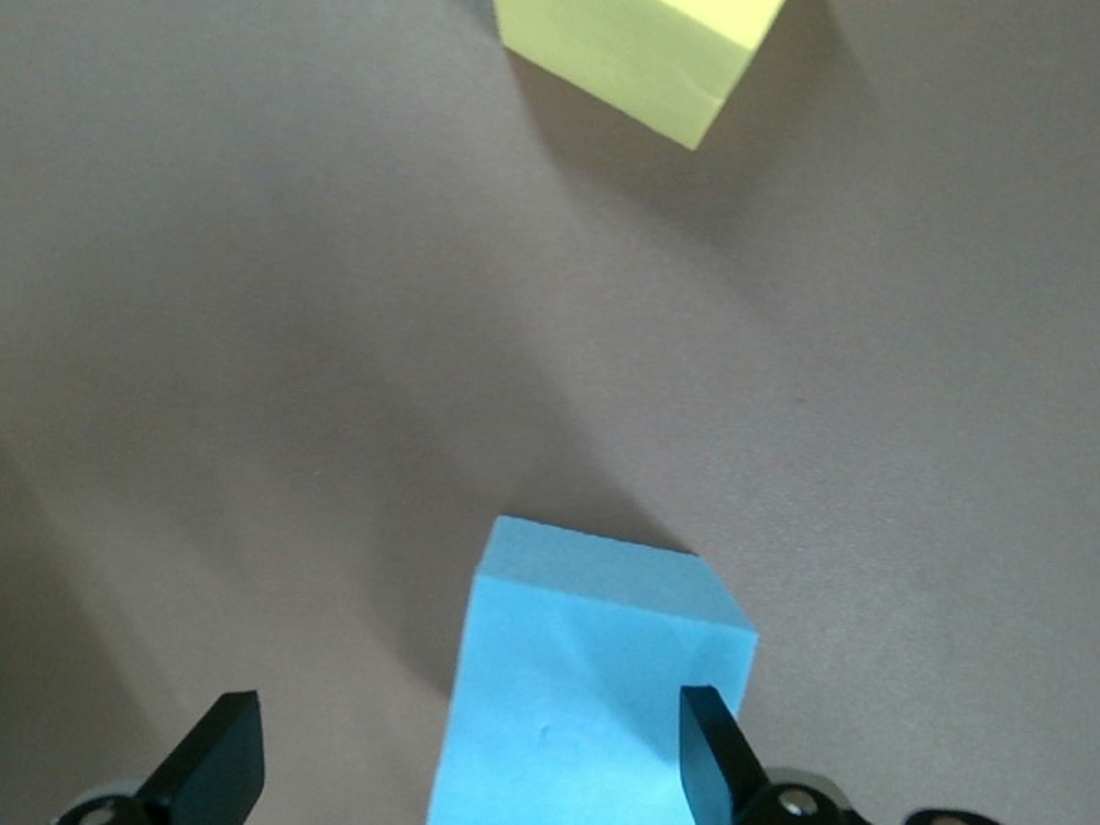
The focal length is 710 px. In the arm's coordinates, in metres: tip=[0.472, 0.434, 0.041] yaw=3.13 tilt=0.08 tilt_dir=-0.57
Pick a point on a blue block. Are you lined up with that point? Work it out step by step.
Blue block: pixel (582, 715)
Where the gripper would land: (471, 701)
Offset right in the image ≈ 0.025 m
Offset up in the image ≈ 0.003 m
Image right, in the arm's axes = (cos(yaw), sin(yaw)) = (cos(3.13), sin(3.13)) = (-1.000, 0.012)
Image up, in the arm's axes = (-sin(yaw), cos(yaw)) = (-0.012, -1.000)
Move = offset right × image right + offset up × image up = 0.025 × (-1.000, 0.012) + 0.003 × (-0.012, -1.000) = (-0.025, -0.003) m
Target = tip + move = (0.472, 0.434) + (-0.025, -0.003) = (0.447, 0.431) m
Length of the move = √((-0.025)² + (-0.003)²) = 0.025 m
Lined up (within 0.02 m)? 0.025 ≥ 0.02, so no
